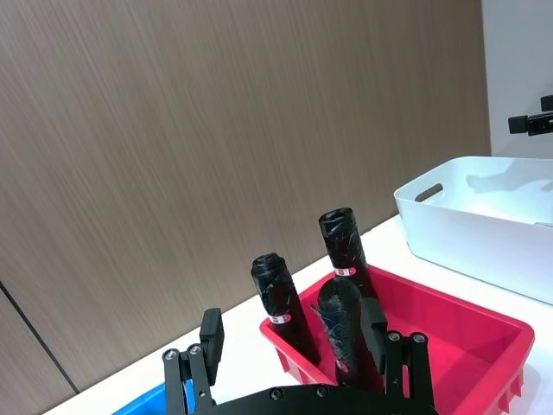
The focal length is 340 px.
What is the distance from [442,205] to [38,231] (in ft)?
2.137

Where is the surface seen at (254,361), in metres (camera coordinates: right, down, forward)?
(-0.032, 0.220, 0.469)

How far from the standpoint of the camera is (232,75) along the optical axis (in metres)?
0.534

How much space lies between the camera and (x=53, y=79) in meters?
0.435

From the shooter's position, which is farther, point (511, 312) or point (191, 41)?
point (191, 41)

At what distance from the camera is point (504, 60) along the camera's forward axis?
0.744m

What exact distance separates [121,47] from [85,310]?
37.3 cm

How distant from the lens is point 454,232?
18.80 inches

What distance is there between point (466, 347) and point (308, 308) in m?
0.188

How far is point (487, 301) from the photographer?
1.461ft

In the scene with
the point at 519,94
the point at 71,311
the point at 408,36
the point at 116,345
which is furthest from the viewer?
the point at 519,94

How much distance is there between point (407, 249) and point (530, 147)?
42.7 centimetres

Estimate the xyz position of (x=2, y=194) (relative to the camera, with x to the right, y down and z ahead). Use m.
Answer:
(-0.349, -0.011, 0.427)

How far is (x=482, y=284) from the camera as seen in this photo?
1.560 ft

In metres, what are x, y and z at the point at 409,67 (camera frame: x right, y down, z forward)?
(0.265, -0.272, 0.682)

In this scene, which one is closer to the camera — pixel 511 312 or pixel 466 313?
pixel 466 313

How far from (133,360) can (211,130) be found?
0.377 m

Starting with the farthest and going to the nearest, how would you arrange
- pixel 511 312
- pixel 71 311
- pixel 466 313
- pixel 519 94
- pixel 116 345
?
pixel 519 94 > pixel 116 345 > pixel 71 311 > pixel 511 312 > pixel 466 313

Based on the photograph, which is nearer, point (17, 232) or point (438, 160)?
point (17, 232)

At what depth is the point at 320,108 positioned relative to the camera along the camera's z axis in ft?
2.000

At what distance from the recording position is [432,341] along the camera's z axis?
404 mm

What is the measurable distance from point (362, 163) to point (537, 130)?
0.328 meters

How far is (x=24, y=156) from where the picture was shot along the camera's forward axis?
17.06 inches
